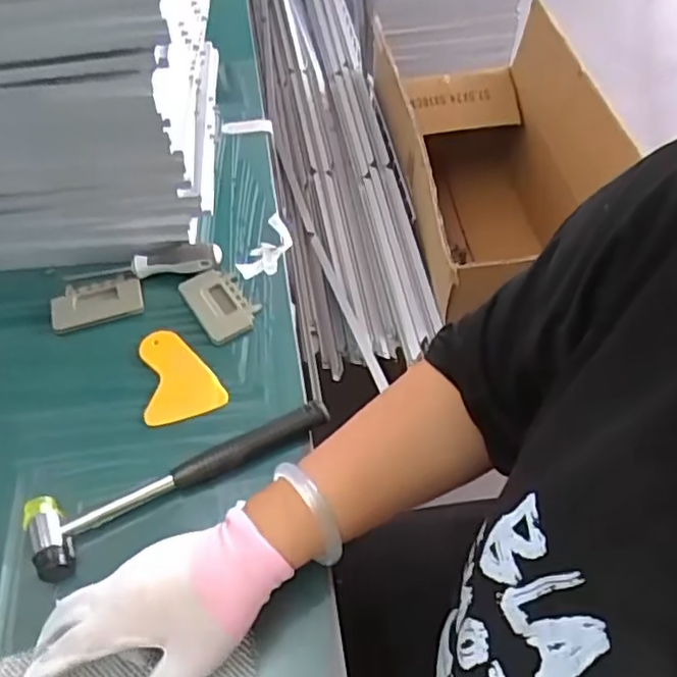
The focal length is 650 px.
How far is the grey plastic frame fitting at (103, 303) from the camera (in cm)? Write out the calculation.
Edges: (50, 313), (142, 290)
Real span ≈ 9.3 cm
Apparent span = √((142 - 50)² + (313 - 290)²) = 95 px
Distance from the camera = focal length × real span / apparent span = 650 × 9.3 / 95 = 63.6 cm
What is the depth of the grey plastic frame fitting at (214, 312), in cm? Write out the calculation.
Edges: (202, 272), (242, 334)
Real span ≈ 7.1 cm
Apparent span = √((242 - 202)² + (334 - 272)²) = 74 px
Distance from the camera = focal length × real span / apparent span = 650 × 7.1 / 74 = 62.4 cm
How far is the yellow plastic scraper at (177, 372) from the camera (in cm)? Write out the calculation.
Edges: (163, 329), (163, 426)
Real span ≈ 8.8 cm
Apparent span = 426 - 329 = 97 px
Distance from the camera = focal length × real span / apparent span = 650 × 8.8 / 97 = 59.0 cm
